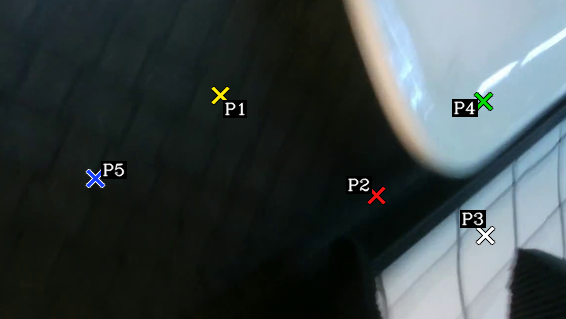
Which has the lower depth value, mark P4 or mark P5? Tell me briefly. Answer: mark P5
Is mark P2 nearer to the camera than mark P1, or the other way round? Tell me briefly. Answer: Mark P1 sits closer.
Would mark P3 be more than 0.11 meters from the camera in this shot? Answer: yes
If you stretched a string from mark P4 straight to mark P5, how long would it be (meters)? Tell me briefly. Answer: My estimate is 0.141 meters.
